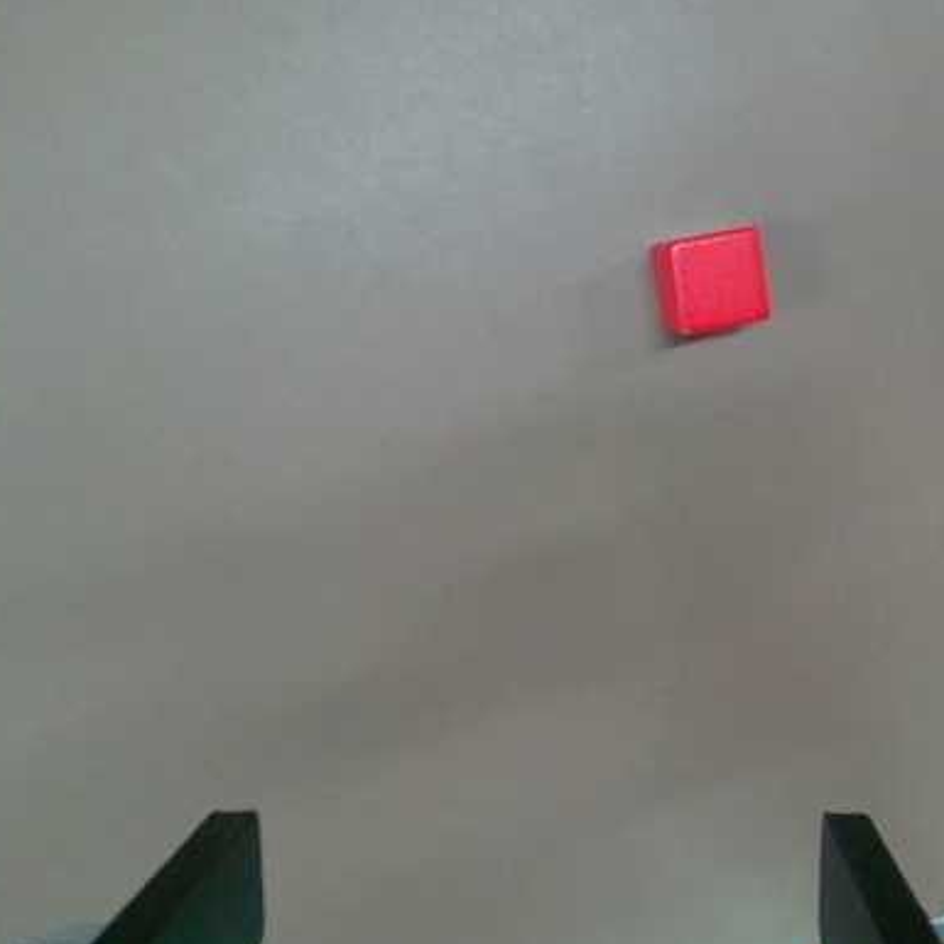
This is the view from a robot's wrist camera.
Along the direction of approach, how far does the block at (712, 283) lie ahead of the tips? About 349 millimetres along the axis.
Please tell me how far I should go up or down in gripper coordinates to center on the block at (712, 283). It's 134 millimetres up in the gripper's frame.
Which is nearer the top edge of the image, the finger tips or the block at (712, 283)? The block at (712, 283) is closer to the top edge than the finger tips.
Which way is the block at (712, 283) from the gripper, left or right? Right for the block at (712, 283).
